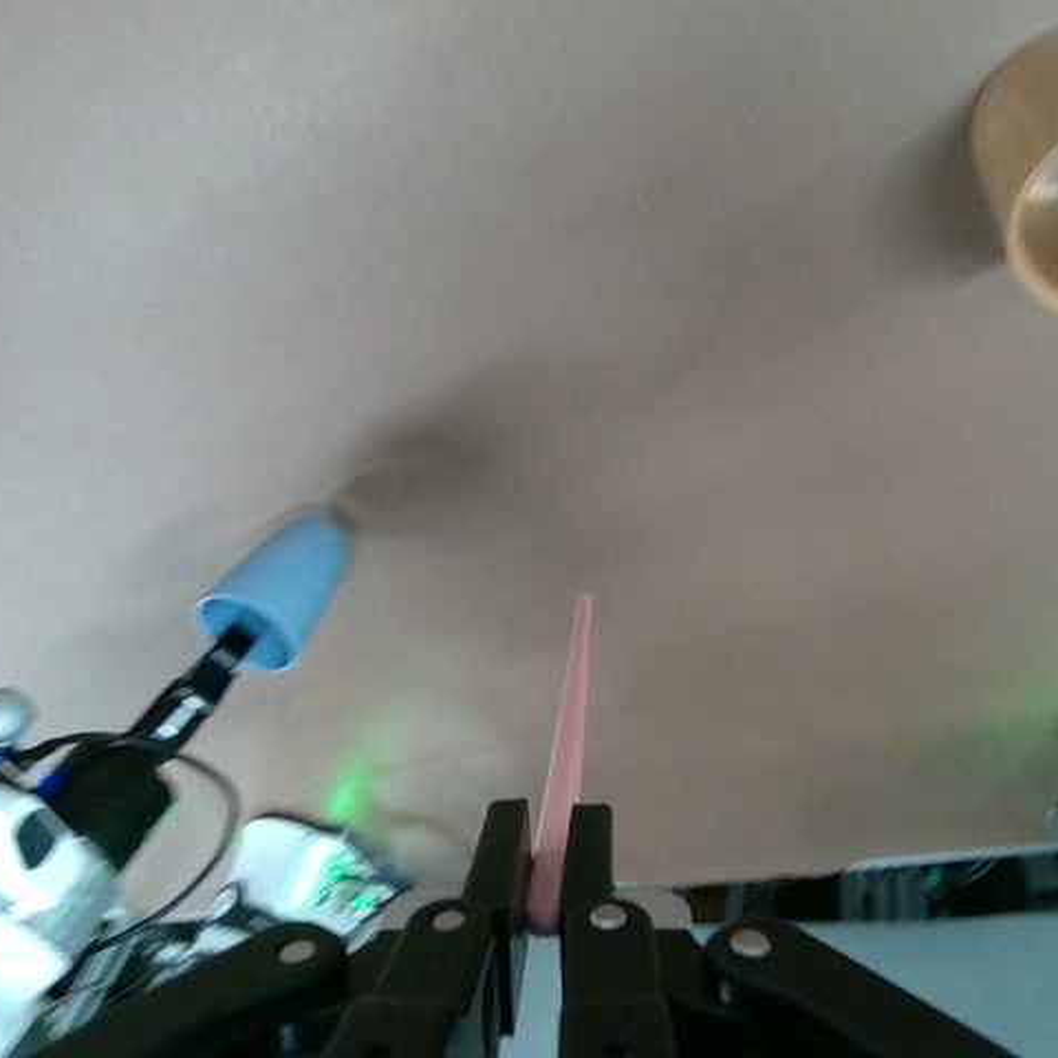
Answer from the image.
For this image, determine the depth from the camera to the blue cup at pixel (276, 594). 563 millimetres.
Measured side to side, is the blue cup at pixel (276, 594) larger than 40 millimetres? Yes.
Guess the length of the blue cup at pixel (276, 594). 100 millimetres.
